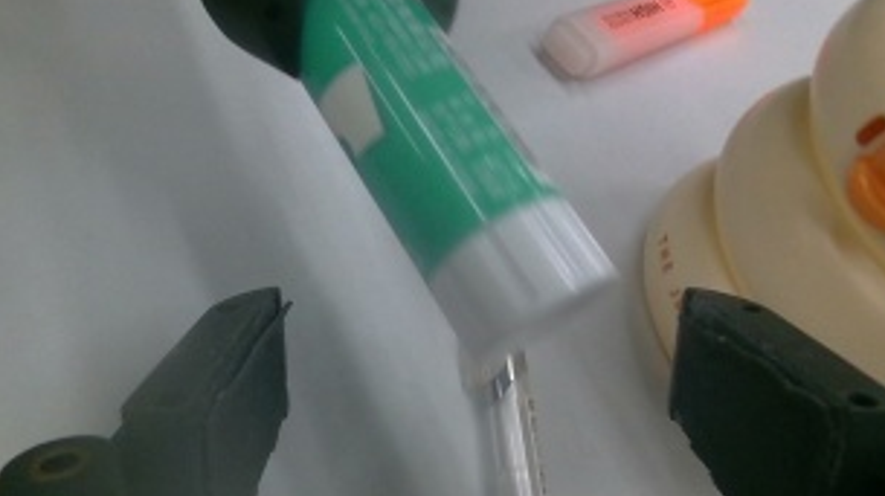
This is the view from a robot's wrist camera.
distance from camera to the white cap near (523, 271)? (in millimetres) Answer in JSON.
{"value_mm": 84}

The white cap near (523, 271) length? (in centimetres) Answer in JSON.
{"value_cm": 2}

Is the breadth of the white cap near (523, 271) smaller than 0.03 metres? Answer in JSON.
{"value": true}

